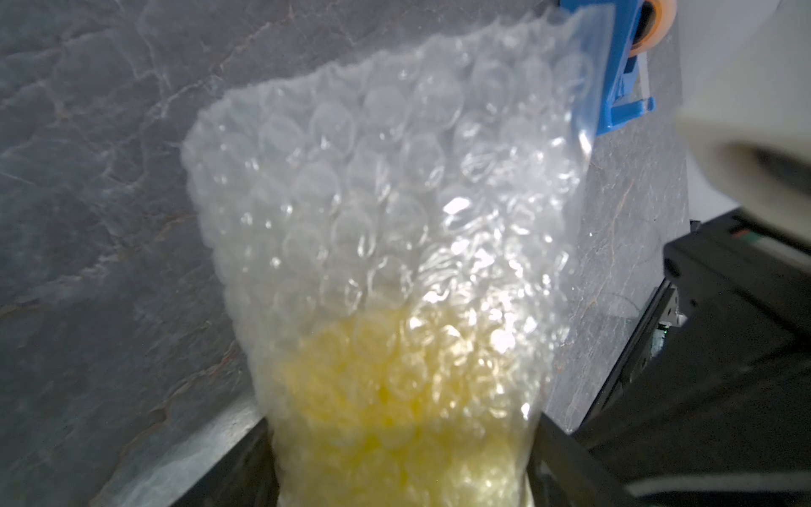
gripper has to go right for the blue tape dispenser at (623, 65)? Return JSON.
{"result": true}
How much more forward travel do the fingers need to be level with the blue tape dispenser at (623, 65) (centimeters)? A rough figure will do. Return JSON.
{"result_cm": 19}
